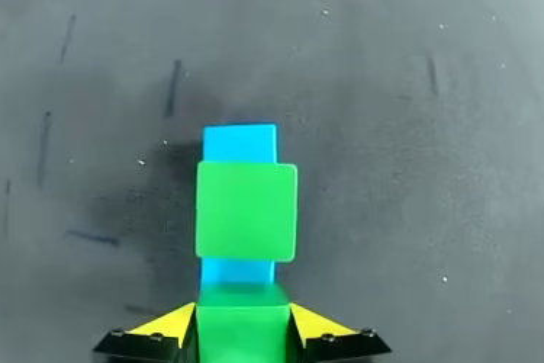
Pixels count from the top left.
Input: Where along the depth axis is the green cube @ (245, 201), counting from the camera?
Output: The green cube @ (245, 201) lies at roughly 90 millimetres from the camera.
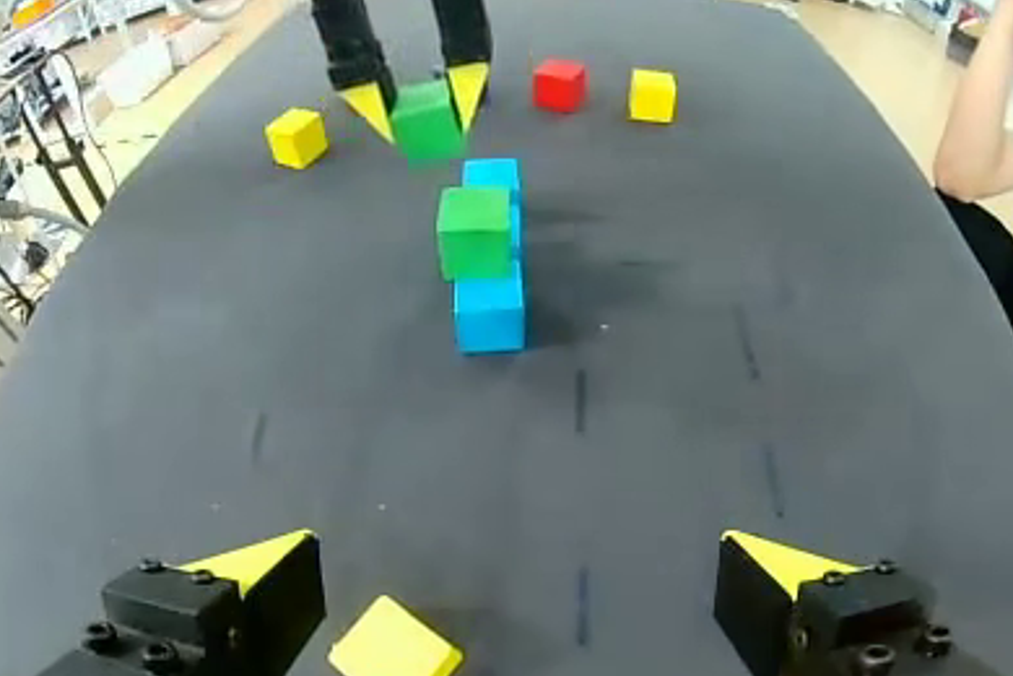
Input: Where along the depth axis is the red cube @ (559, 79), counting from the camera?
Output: The red cube @ (559, 79) lies at roughly 366 millimetres from the camera.
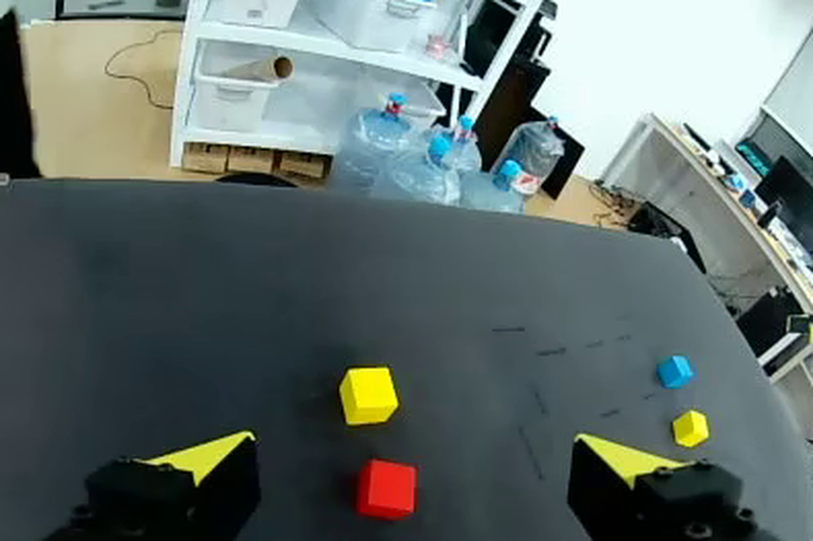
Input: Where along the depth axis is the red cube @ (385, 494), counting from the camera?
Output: The red cube @ (385, 494) lies at roughly 242 millimetres from the camera.
